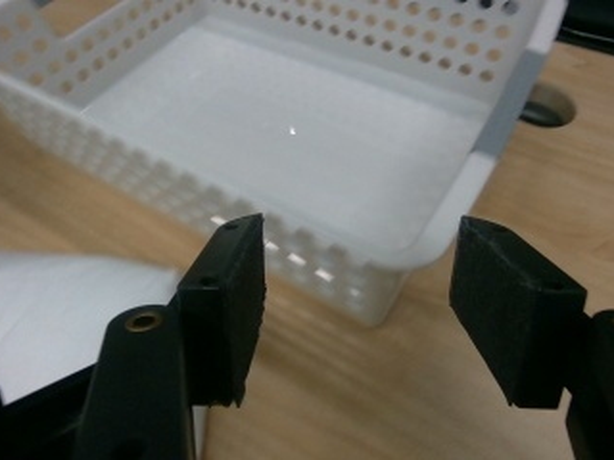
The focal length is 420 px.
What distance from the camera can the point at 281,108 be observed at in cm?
30.6

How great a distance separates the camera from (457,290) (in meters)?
0.102

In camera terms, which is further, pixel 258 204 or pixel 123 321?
pixel 258 204

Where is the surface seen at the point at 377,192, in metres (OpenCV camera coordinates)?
(0.044, -0.023, 0.258)

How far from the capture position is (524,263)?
0.250 ft

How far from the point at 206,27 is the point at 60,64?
0.132 meters

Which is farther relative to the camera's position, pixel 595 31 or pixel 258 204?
pixel 595 31

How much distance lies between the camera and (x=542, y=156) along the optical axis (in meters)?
0.268

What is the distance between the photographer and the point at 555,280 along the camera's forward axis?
70mm

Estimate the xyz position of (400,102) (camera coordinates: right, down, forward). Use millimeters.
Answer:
(68, -93, 303)

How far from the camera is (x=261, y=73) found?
33.0 cm

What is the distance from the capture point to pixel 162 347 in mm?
61

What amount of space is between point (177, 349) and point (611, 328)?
6.7cm

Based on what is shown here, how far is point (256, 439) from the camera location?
7.30 inches

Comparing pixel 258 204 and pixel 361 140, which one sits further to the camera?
pixel 361 140

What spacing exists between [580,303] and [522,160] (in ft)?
0.750

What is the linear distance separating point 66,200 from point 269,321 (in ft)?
0.520
